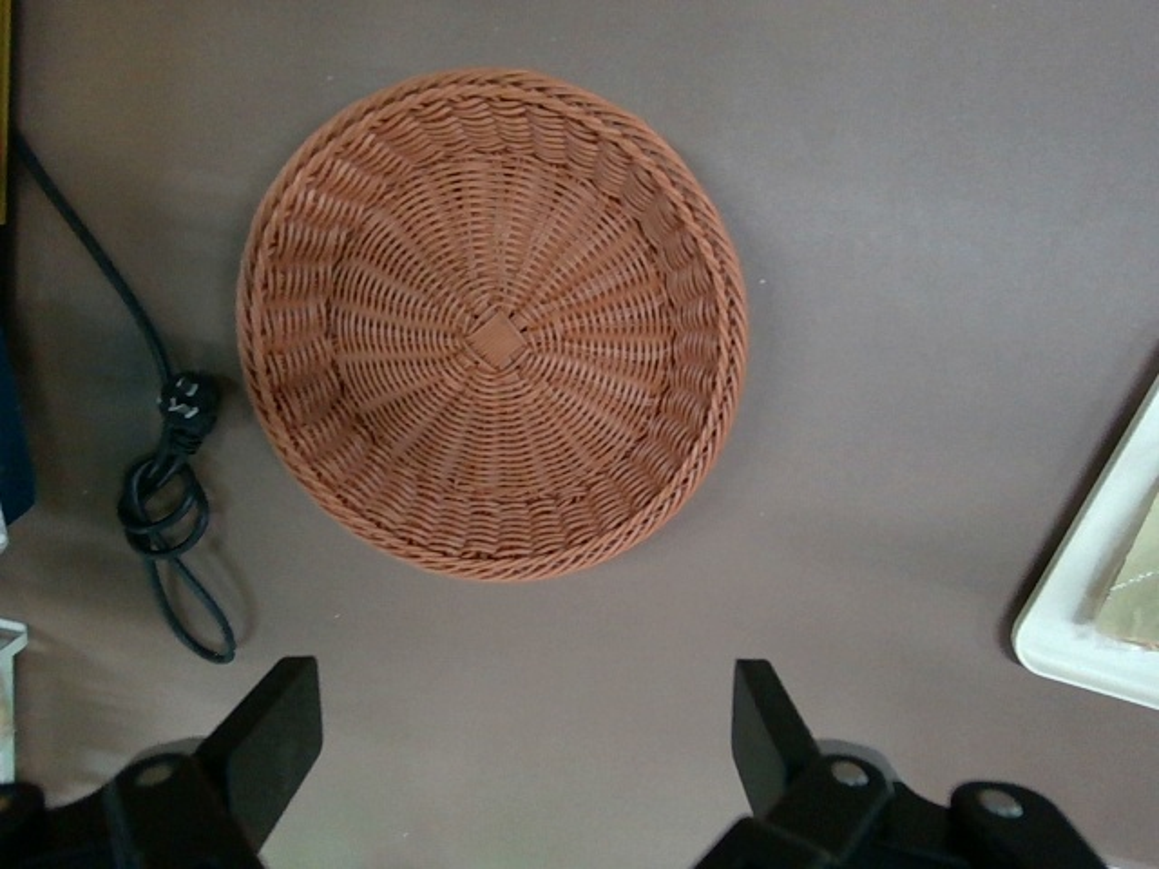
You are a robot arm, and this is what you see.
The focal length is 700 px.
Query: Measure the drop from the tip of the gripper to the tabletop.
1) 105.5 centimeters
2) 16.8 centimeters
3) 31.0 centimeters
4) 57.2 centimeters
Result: 3
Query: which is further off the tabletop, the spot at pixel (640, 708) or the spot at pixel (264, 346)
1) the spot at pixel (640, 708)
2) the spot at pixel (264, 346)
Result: 2
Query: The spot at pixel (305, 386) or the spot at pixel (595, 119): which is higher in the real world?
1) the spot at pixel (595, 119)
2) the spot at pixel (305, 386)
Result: 1
